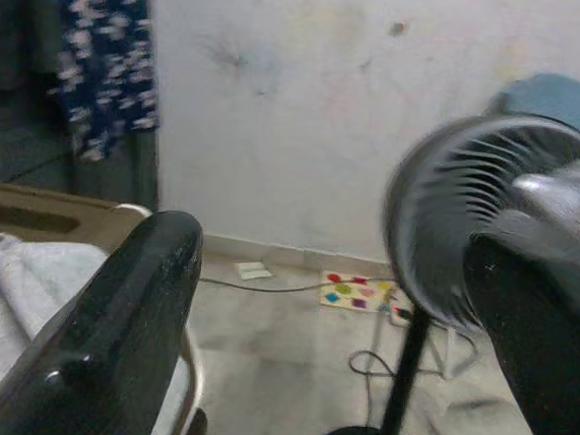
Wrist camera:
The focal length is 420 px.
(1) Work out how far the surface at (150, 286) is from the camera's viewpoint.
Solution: I'd estimate 6.9 cm.
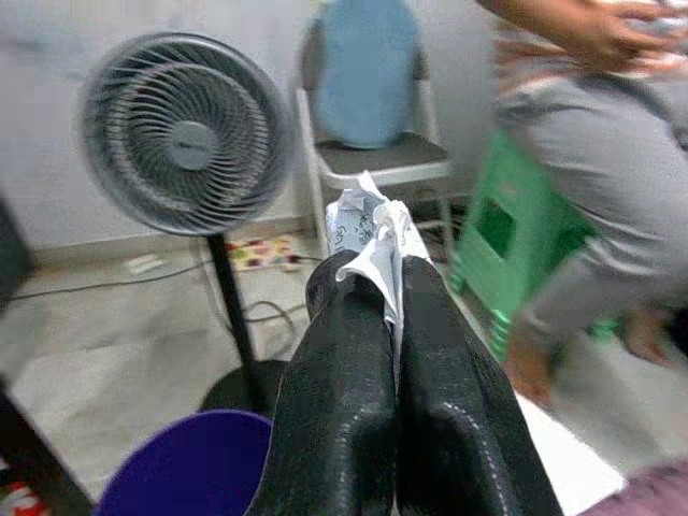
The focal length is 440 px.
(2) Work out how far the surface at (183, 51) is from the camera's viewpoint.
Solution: I'd estimate 52.6 cm.
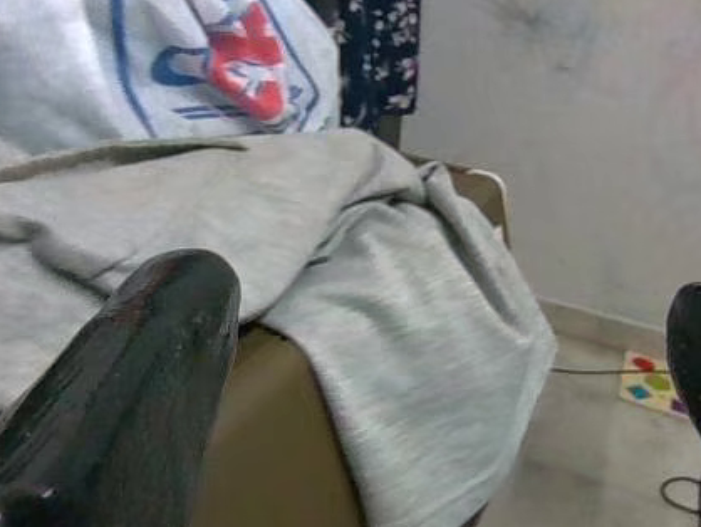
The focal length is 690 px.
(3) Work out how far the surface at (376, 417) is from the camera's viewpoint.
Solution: I'd estimate 28.8 cm.
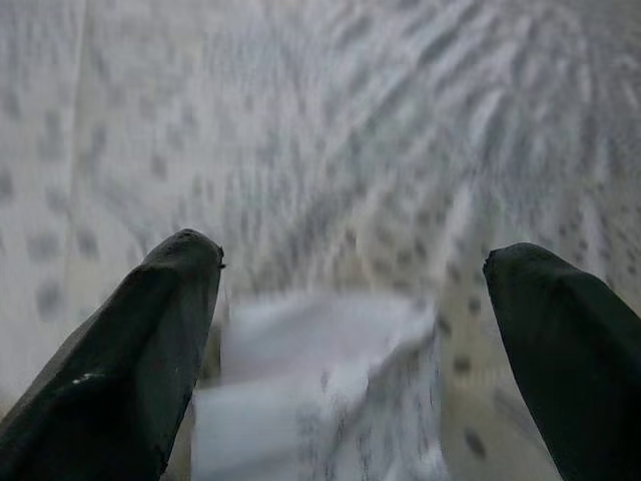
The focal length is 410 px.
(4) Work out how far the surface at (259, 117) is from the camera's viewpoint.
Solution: I'd estimate 19.0 cm.
